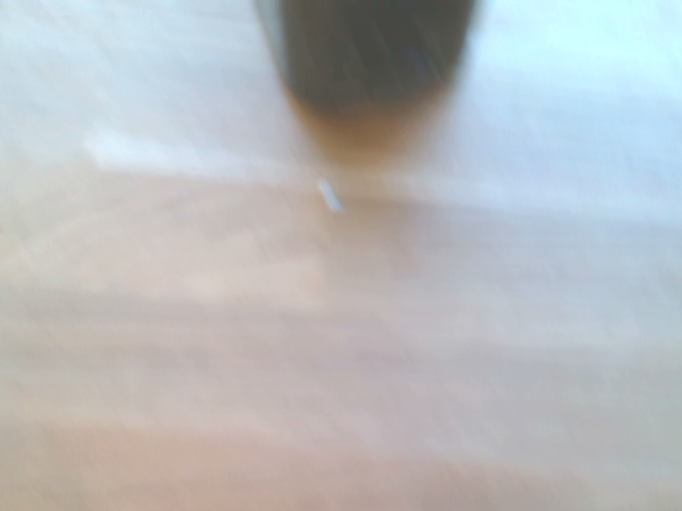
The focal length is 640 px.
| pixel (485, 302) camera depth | 0.287 m |
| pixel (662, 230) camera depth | 0.299 m |
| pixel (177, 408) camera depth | 0.271 m |
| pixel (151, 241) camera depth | 0.289 m |
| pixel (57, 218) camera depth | 0.291 m |
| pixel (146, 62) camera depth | 0.313 m |
